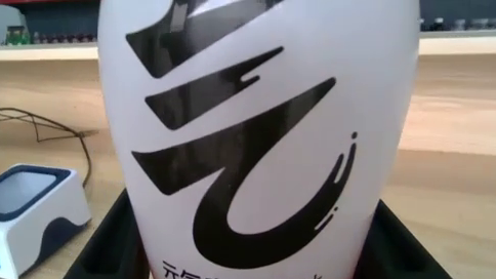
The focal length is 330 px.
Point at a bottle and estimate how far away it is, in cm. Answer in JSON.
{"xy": [257, 111], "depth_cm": 5.7}
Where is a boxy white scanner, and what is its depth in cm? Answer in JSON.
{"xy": [11, 224], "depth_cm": 29.0}
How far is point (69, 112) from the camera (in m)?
0.732
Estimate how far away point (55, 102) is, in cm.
73.4
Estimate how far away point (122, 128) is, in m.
0.068
